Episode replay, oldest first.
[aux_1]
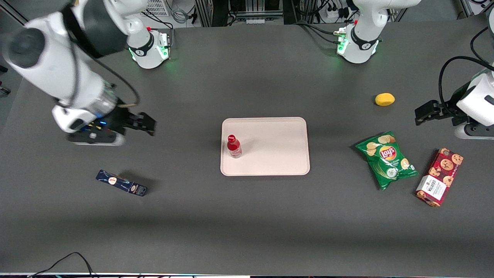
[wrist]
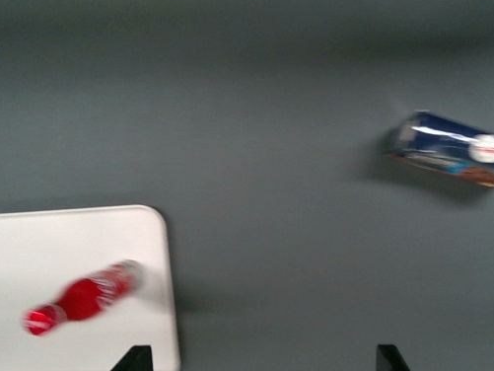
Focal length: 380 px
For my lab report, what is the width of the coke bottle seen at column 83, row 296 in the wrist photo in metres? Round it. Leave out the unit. 0.05
